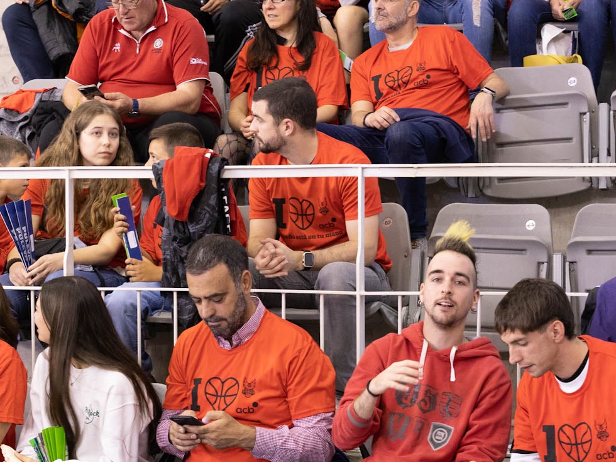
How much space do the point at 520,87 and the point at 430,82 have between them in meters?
0.50

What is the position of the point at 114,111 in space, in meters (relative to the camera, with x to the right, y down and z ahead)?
(-0.79, -0.49, 8.75)

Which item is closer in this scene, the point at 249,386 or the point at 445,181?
the point at 249,386

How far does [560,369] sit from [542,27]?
4.45 metres

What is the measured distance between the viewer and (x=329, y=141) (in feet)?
27.4

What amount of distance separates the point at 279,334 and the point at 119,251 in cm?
187

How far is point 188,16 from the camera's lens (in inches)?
398

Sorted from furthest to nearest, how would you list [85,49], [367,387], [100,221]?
[85,49] > [100,221] > [367,387]

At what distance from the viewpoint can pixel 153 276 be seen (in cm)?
800

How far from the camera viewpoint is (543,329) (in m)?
5.99

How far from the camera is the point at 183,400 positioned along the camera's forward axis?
6825 millimetres

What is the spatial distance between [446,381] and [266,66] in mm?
3915

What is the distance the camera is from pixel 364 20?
35.8 ft

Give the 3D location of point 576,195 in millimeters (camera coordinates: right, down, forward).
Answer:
(1186, -158, 9584)

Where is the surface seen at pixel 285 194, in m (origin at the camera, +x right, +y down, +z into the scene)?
(-0.09, -0.14, 8.27)

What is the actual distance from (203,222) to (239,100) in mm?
2731

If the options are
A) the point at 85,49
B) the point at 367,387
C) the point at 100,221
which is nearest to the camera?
the point at 367,387

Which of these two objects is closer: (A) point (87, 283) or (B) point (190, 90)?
(A) point (87, 283)

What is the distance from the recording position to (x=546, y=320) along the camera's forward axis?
5.97 metres

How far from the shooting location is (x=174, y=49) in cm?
999

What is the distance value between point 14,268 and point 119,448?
71.6 inches

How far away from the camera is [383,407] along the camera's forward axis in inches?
252

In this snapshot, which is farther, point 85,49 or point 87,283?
point 85,49
